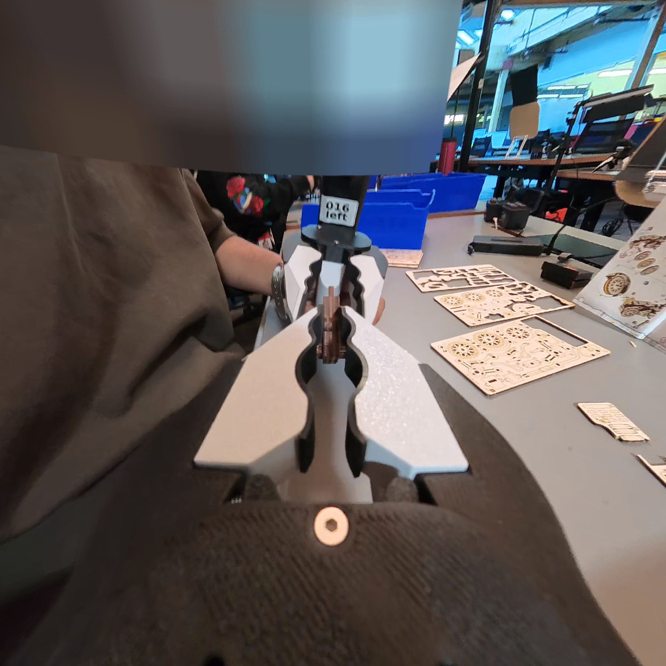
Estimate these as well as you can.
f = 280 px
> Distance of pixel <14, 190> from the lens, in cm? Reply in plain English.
Pixel <14, 190> has a depth from the camera of 15.2 centimeters.
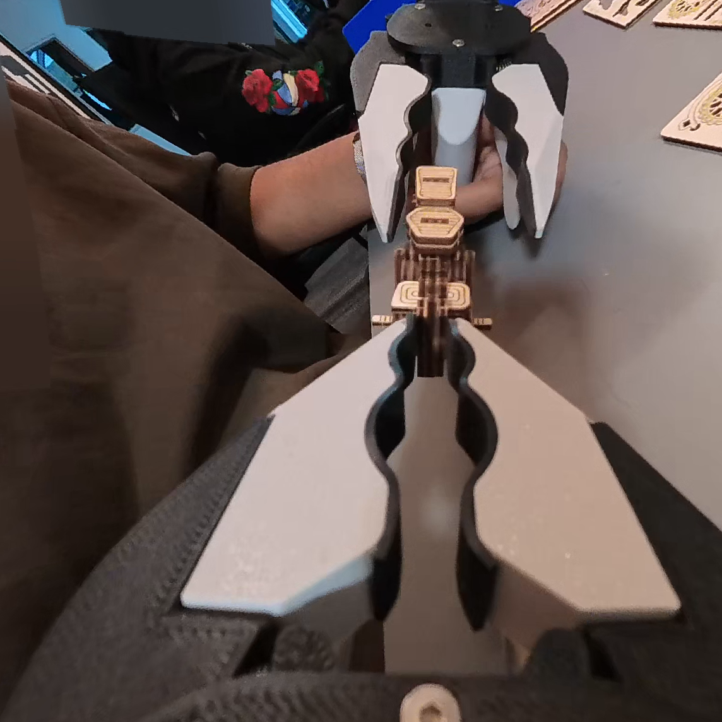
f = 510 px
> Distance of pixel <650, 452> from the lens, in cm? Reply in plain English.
Pixel <650, 452> has a depth from the camera of 15.8 centimeters.
